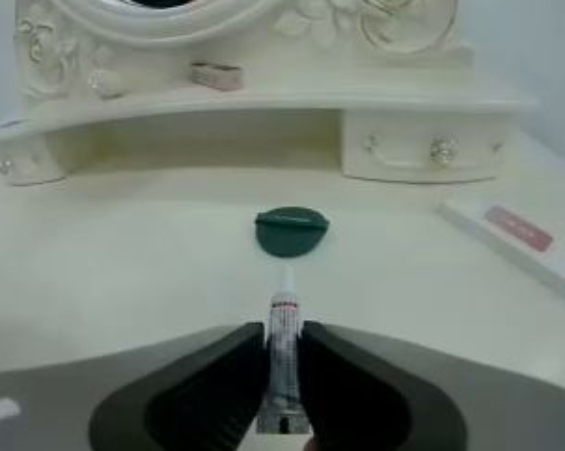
Prompt: Pick the farther one: point (131, 327) or point (129, 2). Answer in a sentence.
Response: Point (129, 2) is farther.

Prompt: Looking at this photo, what's the depth of point (235, 189)? Answer in a sentence.
Response: That's 28.4 centimetres.

Prompt: Could you estimate how far point (340, 306) is from the camera? Tell me briefly.
Response: 16.8 centimetres or so.

Prompt: Distance, point (131, 327) to point (235, 189)? Tell me briefly.
Response: Estimated: 16.4 centimetres.

Prompt: dist point (36, 153) to point (129, 2)? Answer in a sentence.
Response: It comes to 24.7 centimetres.

Prompt: Need the closer of point (96, 226) and point (105, 84) to the camera. Answer in a sentence.
Response: I'd say point (96, 226).

Prompt: What's the camera depth reading for point (36, 153)? Tell me briefly.
Response: Depth: 31.0 centimetres.

